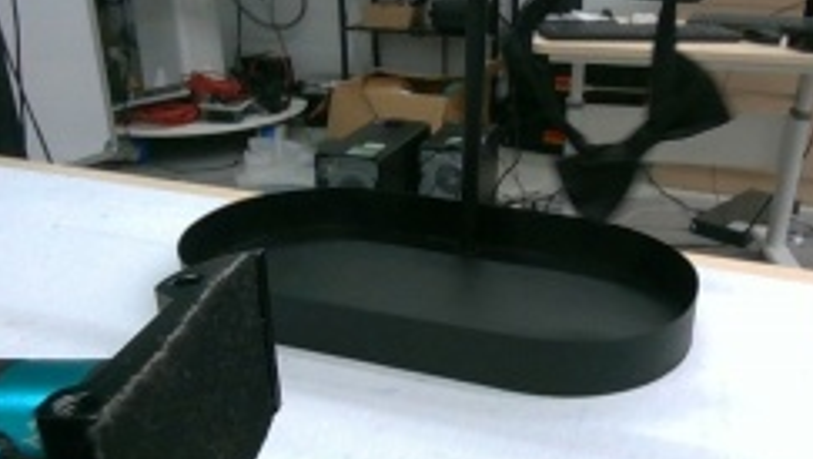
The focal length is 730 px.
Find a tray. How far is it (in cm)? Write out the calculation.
Position in the image: (449, 293)
Opposite edges: (177, 251), (691, 325)
Span in the image = √((691 − 177)² + (325 − 251)²) = 519 px
Physical span ≈ 28.3 cm
Depth = focal length × physical span / span in the image = 730 × 28.3 / 519 = 39.8 cm
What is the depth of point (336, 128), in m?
2.83
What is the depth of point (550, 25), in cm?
160.4
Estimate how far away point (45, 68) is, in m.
2.12
